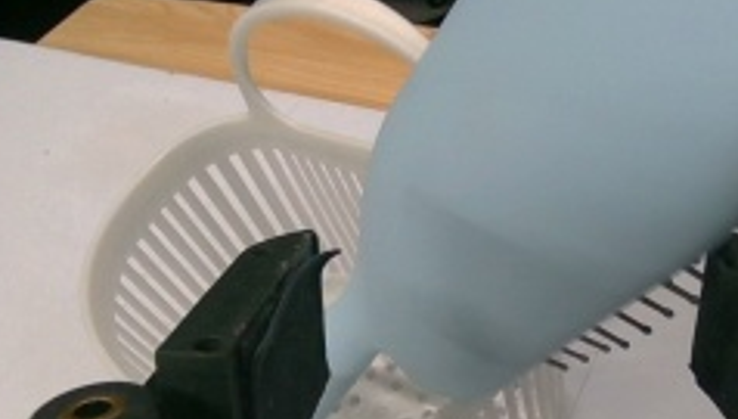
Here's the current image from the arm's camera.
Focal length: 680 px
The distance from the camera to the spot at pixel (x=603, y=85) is 3.5 in.
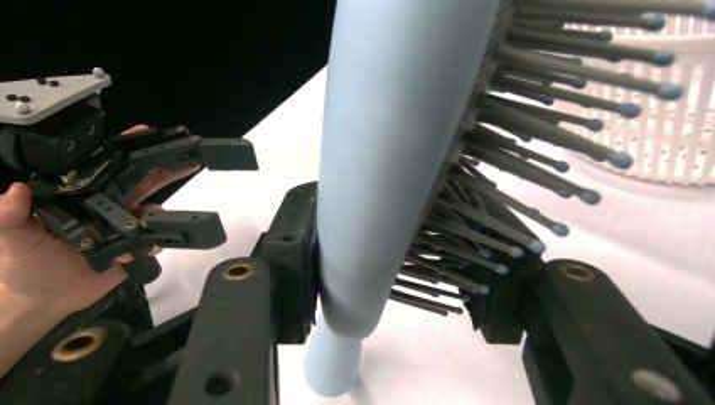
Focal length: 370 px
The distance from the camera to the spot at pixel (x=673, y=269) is 6.9 in.
